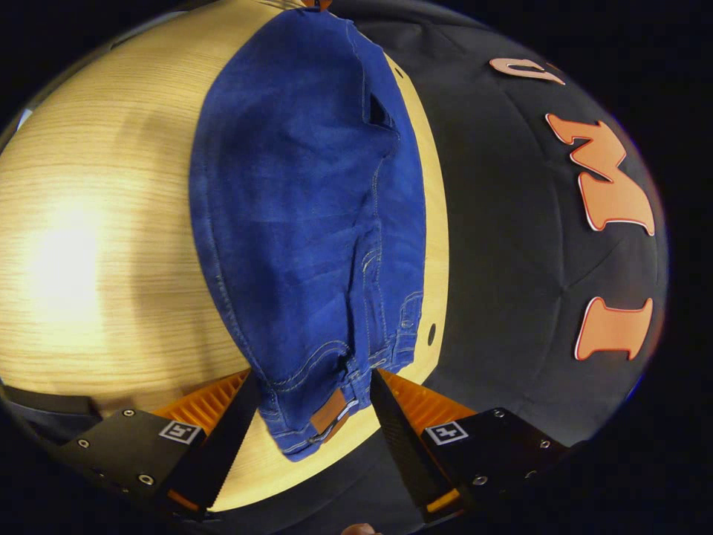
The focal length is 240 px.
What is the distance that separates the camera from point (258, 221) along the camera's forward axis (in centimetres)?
12.6

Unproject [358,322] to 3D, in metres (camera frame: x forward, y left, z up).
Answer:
(0.201, -0.003, -0.053)

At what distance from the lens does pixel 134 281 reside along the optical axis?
74 millimetres

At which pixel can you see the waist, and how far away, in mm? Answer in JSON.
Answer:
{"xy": [316, 415], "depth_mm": 159}

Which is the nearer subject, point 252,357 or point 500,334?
point 252,357

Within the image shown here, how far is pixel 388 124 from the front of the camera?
0.229 m

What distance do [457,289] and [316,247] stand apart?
1.563ft

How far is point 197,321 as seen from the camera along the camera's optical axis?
3.96 inches

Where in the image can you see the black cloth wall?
(518, 245)

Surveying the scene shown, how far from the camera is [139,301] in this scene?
0.246 feet

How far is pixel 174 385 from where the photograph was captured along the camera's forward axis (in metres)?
0.084

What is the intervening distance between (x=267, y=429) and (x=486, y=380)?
0.532 metres

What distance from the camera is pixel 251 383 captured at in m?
0.114

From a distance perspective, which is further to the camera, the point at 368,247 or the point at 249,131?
the point at 368,247

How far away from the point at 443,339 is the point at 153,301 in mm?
599

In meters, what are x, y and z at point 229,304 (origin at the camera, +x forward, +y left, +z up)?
(0.114, 0.067, -0.023)

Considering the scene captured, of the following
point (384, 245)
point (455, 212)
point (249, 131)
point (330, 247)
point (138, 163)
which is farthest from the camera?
point (455, 212)

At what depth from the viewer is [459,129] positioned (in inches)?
20.97

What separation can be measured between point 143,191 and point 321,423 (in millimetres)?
229

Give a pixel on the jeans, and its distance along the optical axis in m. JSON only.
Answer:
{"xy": [309, 224], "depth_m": 0.158}
